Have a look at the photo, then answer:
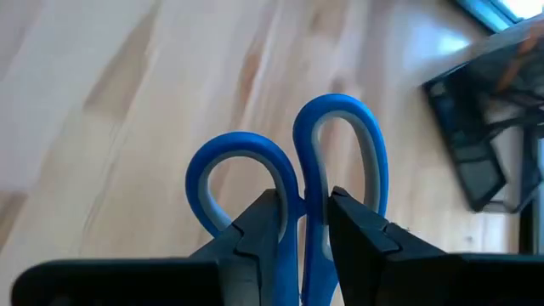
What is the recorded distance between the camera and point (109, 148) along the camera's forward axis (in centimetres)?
21.5

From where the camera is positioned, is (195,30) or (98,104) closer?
(98,104)

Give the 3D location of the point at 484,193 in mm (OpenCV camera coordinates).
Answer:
(295, 56, 393)

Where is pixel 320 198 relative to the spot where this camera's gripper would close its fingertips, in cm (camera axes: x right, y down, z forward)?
(0.5, -0.2, -0.8)

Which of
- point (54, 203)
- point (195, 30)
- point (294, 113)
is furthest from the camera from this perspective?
point (294, 113)

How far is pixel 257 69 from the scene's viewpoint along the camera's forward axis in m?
0.279

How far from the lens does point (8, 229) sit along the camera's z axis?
18.4 cm

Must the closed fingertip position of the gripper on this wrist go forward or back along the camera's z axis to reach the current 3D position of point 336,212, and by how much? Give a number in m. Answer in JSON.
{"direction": "back", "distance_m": 0.021}

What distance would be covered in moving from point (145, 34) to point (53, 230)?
169 millimetres

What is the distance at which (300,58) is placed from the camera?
30.2cm

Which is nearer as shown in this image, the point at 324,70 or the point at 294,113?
the point at 294,113

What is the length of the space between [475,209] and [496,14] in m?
0.327

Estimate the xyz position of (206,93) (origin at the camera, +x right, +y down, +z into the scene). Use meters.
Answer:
(-0.065, -0.056, 0.253)

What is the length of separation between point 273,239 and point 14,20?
0.252m

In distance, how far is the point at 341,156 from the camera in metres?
0.311

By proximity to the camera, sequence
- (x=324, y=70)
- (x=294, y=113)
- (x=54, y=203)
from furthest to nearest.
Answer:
(x=324, y=70), (x=294, y=113), (x=54, y=203)

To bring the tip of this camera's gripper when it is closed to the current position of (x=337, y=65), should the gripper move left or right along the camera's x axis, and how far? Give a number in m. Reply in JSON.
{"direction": "right", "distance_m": 0.058}

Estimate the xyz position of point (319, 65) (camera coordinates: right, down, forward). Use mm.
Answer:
(46, -100, 312)

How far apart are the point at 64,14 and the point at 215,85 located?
0.408 feet

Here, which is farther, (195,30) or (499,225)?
(499,225)

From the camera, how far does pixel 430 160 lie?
376mm

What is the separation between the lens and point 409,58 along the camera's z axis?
0.380m

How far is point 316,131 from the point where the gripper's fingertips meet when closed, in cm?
2.9

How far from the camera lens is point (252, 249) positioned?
0.062 metres

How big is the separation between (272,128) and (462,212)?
12.32 inches

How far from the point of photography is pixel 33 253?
188mm

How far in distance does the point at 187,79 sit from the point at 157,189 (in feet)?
0.328
